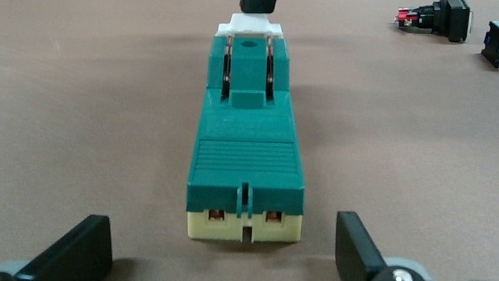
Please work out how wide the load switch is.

1.6 inches wide.

